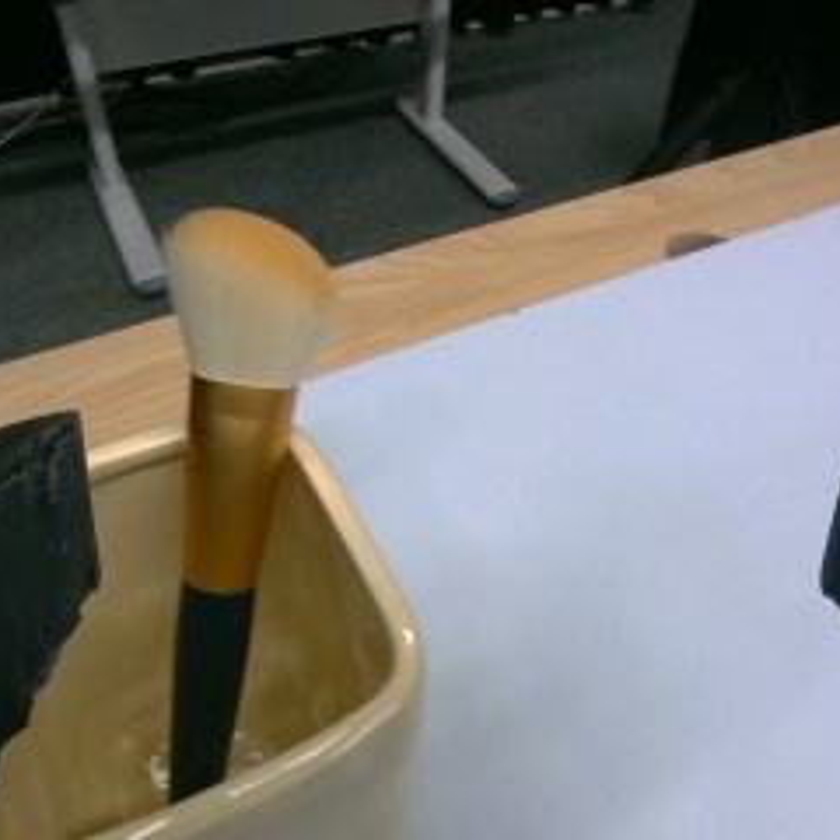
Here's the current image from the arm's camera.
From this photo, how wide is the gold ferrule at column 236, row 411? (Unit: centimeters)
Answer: Around 1.8 centimeters across.
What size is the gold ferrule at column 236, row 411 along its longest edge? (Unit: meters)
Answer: 0.045 meters, roughly.
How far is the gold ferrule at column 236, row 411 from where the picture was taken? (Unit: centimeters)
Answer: It's 15.3 centimeters away.
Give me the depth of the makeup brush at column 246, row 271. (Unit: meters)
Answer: It's about 0.141 meters away.
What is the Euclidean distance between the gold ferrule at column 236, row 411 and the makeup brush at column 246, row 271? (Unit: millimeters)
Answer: Around 28 millimeters.
